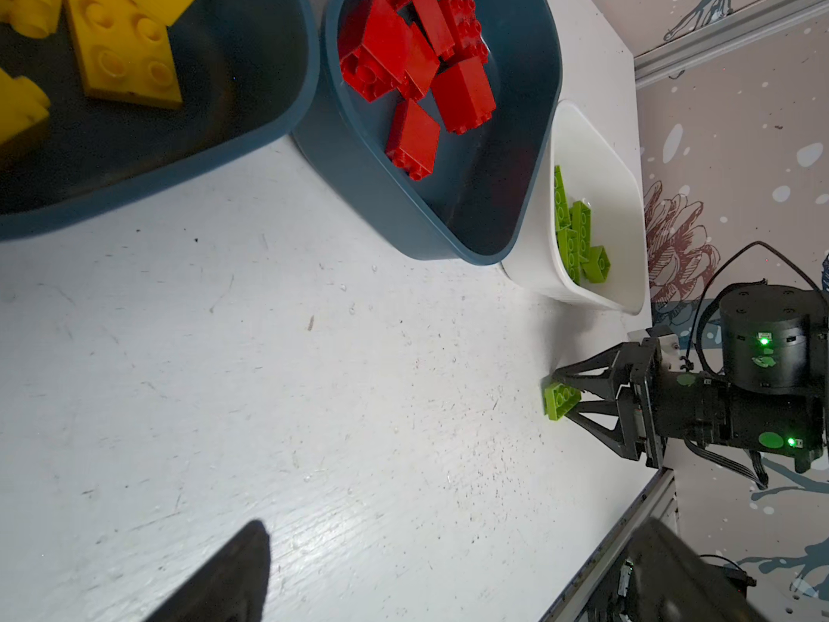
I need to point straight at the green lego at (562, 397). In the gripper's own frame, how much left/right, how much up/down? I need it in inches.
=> It's 4.8 inches right and 7.2 inches down.
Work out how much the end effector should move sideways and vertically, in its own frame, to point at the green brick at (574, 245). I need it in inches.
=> You'd move 5.9 inches right and 2.5 inches down.
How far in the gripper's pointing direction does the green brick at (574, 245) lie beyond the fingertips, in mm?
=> 387 millimeters more.
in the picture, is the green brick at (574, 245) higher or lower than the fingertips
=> The green brick at (574, 245) is higher in the picture.
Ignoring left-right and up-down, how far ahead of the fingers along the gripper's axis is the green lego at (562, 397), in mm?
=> The green lego at (562, 397) is 280 millimeters ahead.
